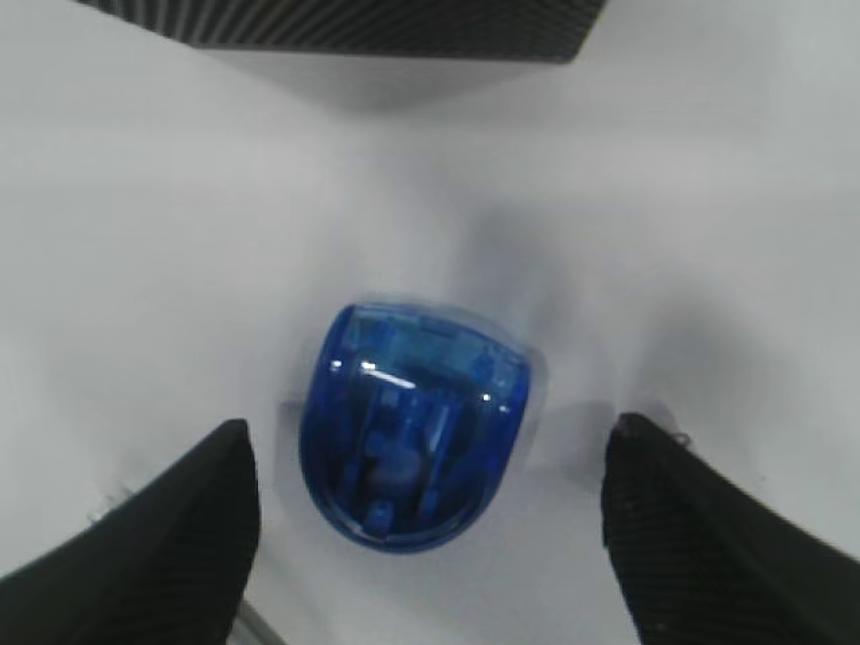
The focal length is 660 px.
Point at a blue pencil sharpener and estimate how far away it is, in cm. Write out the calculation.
Location: (417, 406)
Endpoints: (368, 546), (444, 316)
Size in pixels = sqrt((444 - 368)**2 + (546 - 316)**2) = 242 px
Actual size ~ 4.1 cm
Distance from the camera = focal length * actual size / size in pixels = 660 * 4.1 / 242 = 11.2 cm
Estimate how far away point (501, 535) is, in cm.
13.0
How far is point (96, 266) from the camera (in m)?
0.129
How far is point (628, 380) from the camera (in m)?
0.122
